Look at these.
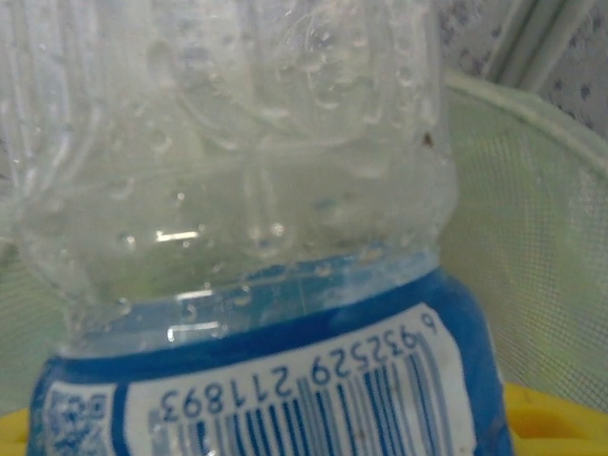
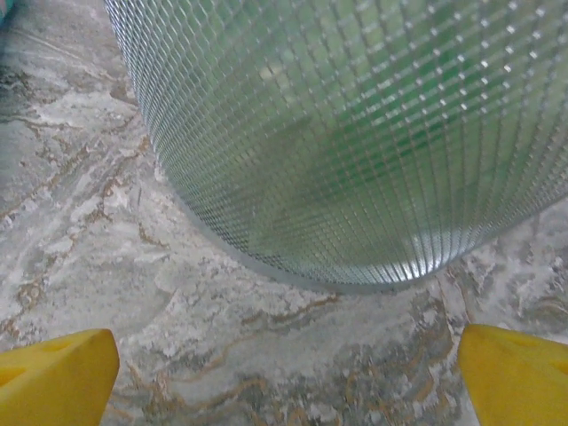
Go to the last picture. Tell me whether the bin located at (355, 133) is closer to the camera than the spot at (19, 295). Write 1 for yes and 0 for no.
1
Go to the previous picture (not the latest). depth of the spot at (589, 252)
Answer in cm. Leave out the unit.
17.2
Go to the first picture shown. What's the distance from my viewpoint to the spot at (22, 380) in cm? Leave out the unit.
15.1
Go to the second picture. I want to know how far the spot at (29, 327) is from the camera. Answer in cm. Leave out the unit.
14.5
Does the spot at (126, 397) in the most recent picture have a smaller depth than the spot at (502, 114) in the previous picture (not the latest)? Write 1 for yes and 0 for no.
1
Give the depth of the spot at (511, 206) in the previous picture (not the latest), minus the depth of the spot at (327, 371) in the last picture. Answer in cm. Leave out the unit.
4.7
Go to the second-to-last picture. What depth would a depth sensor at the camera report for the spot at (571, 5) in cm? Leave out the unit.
34.5
